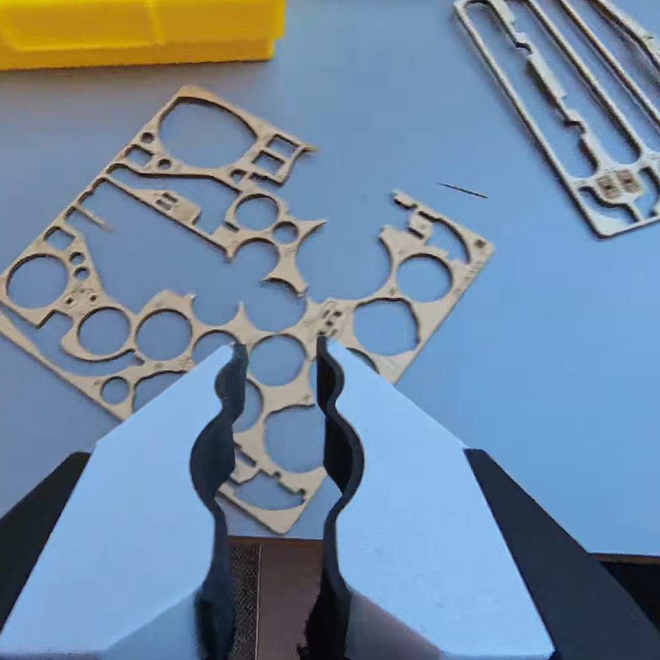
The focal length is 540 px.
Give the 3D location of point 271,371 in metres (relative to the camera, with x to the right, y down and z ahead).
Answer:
(-0.028, 0.020, 0.235)

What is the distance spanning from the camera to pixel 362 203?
0.915 feet

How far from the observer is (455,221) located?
0.28 meters

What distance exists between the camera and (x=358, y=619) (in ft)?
0.22

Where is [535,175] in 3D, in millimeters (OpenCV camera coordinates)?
(100, -74, 290)

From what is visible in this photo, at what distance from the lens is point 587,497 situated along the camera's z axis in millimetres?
216

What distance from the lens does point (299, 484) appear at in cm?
21.0

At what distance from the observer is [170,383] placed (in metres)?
0.23

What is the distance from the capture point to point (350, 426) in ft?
0.33

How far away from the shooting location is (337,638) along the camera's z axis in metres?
0.07

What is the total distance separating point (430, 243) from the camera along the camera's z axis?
0.885ft

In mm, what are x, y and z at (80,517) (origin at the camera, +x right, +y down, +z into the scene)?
(-38, 29, 76)
